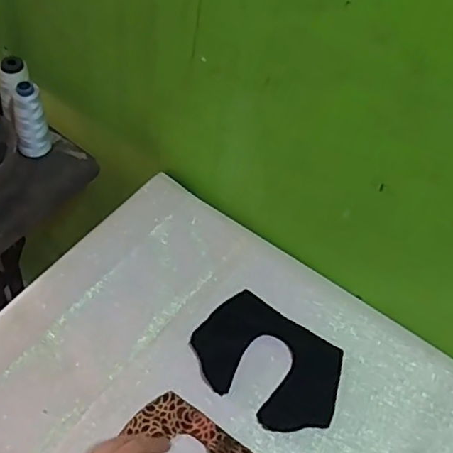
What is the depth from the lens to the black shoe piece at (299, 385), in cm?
60.9
